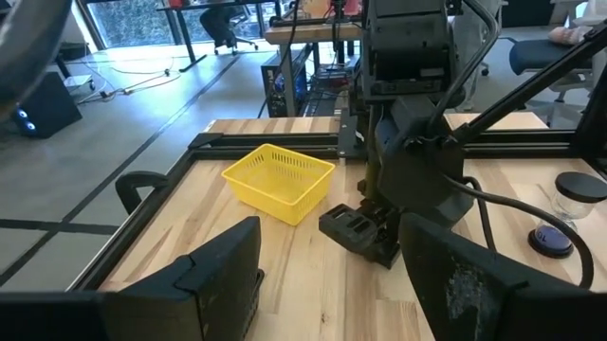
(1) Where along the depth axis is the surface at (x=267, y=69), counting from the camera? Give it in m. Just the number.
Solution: 2.429
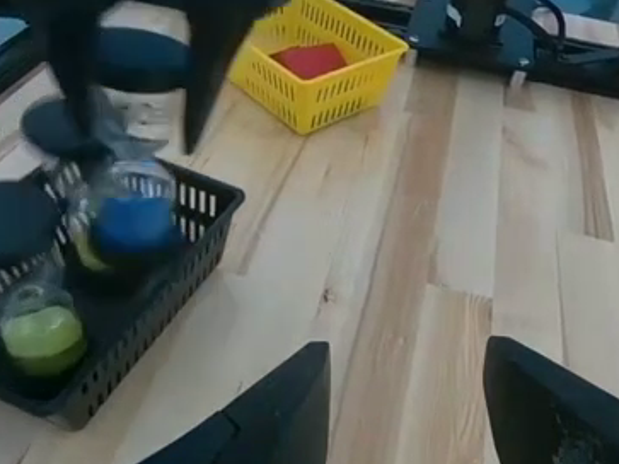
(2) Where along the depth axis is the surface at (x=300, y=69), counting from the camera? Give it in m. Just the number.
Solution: 0.481
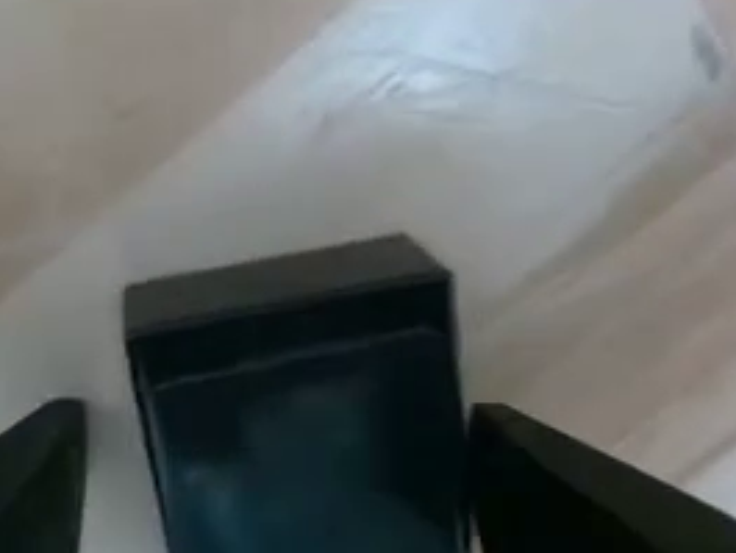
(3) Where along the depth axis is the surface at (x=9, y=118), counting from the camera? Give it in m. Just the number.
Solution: 0.092
